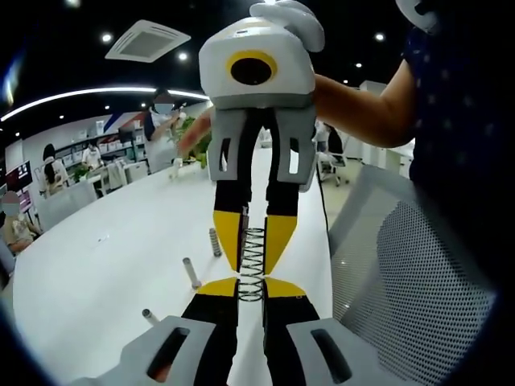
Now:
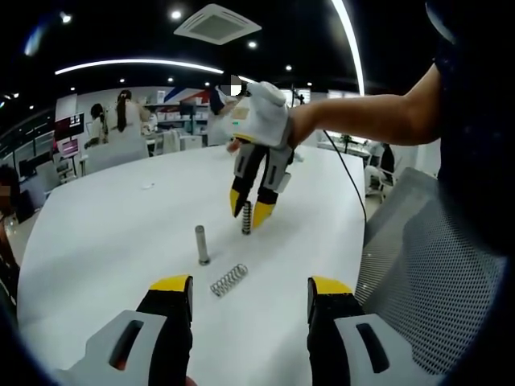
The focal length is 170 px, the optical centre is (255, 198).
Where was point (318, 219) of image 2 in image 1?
hidden
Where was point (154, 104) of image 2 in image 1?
[95, 136]
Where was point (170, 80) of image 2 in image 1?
[106, 107]
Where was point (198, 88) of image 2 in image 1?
[135, 111]
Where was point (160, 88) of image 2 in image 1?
[98, 118]
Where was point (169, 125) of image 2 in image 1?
[112, 156]
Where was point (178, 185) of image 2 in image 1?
[123, 236]
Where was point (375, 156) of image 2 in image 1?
[320, 141]
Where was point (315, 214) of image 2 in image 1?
hidden
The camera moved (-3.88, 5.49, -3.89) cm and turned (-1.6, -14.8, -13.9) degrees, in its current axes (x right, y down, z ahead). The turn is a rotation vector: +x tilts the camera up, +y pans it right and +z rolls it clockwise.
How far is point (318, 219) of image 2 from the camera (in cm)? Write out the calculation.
Same point in image 1: hidden, so can't triangulate
Estimated depth ≈ 34.2 cm
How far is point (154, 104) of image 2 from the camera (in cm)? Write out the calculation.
Same point in image 1: (95, 136)
Lens distortion: too large to triangulate
Estimated depth ≈ 340.2 cm
